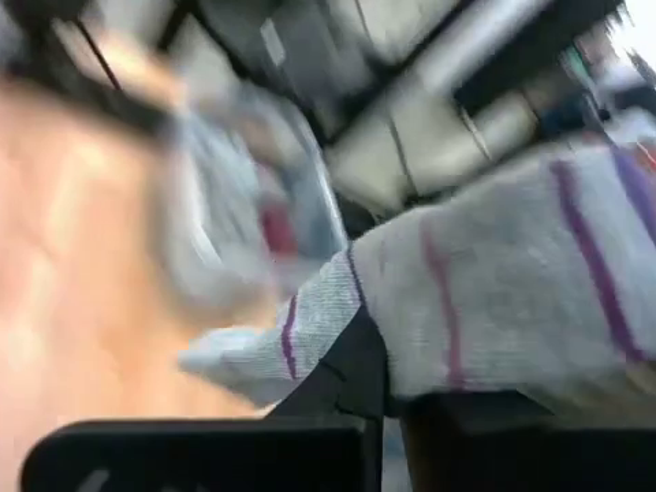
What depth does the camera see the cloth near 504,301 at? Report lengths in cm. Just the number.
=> 8.0
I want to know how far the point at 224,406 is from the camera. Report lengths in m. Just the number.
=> 0.488
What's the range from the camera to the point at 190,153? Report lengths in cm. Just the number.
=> 59.5
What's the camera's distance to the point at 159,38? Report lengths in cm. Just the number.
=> 84.9
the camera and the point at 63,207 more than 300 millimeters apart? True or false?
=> true
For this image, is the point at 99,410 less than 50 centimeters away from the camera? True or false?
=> true
